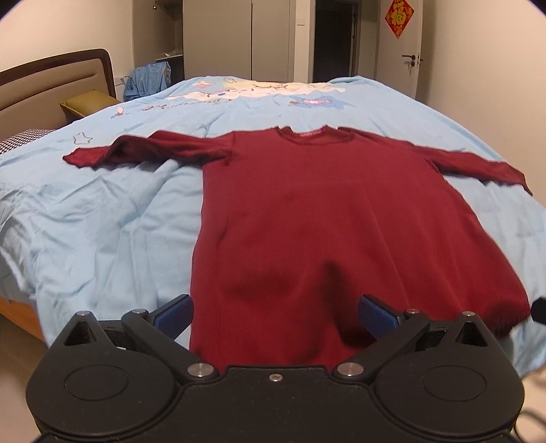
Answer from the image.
Range to the dark red long-sleeved sweater @ (307, 211)? [centimeters]
Write "N/A" for anything that's not in the picture.
=> 27.3 centimeters
Roughly how far is pixel (196, 209) from pixel (454, 83) in the actual scene? [centimeters]
=> 251.3 centimeters
Pixel (274, 396) is how far from the camera? [centimeters]
=> 5.3 centimeters
Where in the image can you see a light blue bedspread? Write "N/A" for anything that's not in the picture.
=> (102, 222)
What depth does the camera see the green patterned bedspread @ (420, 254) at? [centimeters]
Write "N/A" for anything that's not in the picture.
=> N/A
